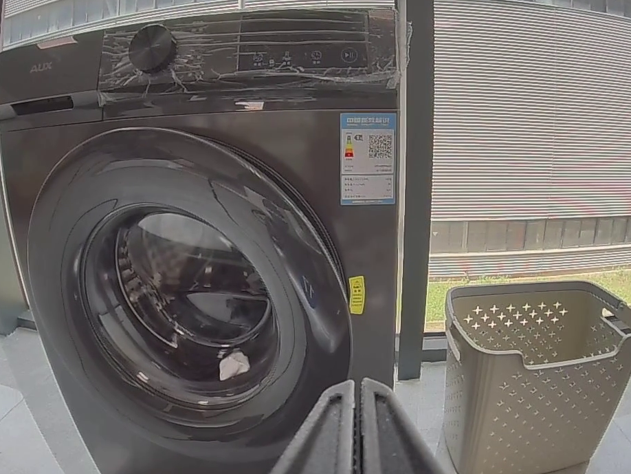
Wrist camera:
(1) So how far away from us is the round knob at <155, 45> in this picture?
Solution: approx. 369 millimetres
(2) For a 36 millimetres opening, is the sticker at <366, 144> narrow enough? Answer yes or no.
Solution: no
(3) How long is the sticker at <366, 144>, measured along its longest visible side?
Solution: approx. 108 millimetres
